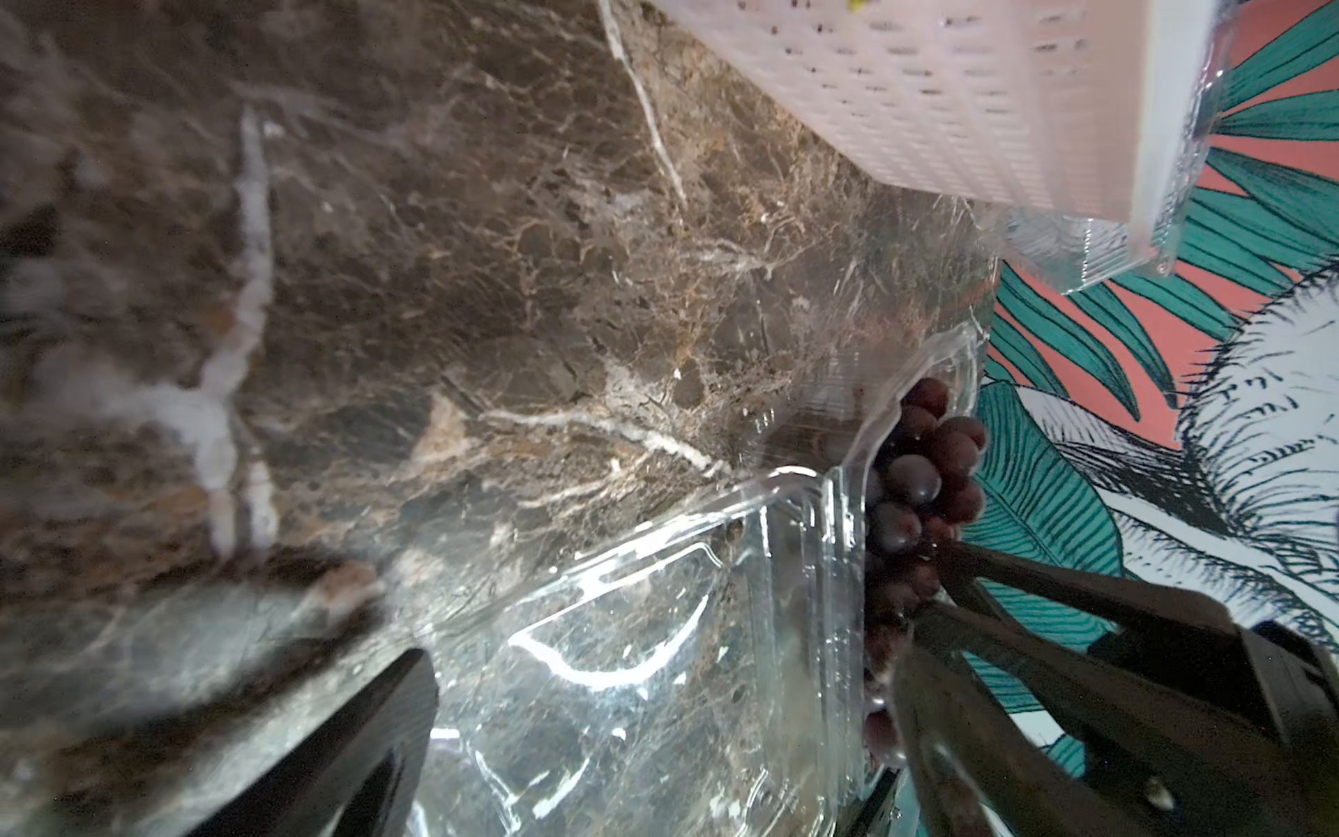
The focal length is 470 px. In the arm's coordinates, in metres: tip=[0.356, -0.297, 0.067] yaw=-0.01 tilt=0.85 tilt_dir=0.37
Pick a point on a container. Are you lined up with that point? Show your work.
Container: at (653, 704)
Spot straight below the gripper: (528, 580)
Gap right in the image ≈ 0.050 m
Gap up in the image ≈ -0.070 m
Image right, in the arm's axes = (cos(yaw), sin(yaw)) = (cos(-0.01), sin(-0.01)) = (1.000, -0.010)
Image up, in the arm's axes = (-sin(yaw), cos(yaw)) = (0.010, 1.000)
Move = gap right × image right + gap up × image up = 0.050 × (1.000, -0.010) + (-0.070) × (0.010, 1.000) = (0.049, -0.071) m
Target = tip + move = (0.356, -0.297) + (0.049, -0.071) = (0.405, -0.368) m
Length of the move = √(0.049² + (-0.071)²) = 0.086 m
Lined up (within 0.02 m)? 0.086 ≥ 0.02, so no
